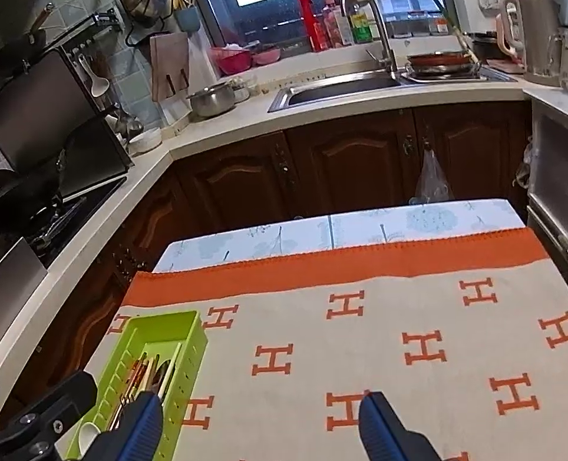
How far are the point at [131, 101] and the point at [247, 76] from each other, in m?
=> About 0.497m apart.
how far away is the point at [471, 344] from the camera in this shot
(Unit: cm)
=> That's 34.2cm.
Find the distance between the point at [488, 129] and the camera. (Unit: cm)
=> The depth is 91.1cm.
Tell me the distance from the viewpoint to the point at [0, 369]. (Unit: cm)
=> Depth: 37.2cm.
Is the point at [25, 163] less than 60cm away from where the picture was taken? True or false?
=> False
